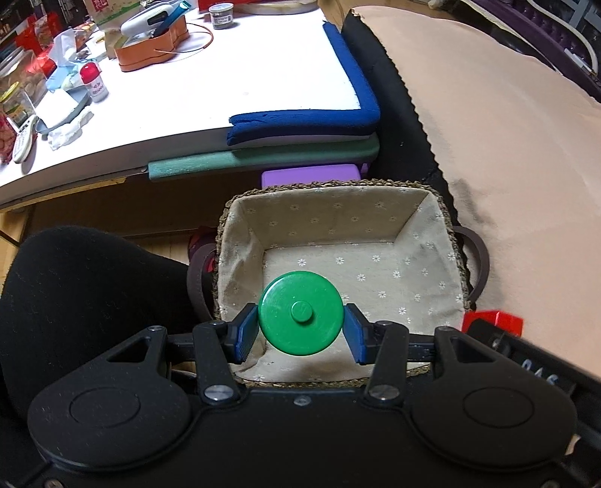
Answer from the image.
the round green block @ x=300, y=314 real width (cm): 4.1
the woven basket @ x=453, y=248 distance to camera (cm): 25.3
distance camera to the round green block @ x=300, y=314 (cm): 13.0
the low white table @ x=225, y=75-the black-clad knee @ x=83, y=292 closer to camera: black-clad knee
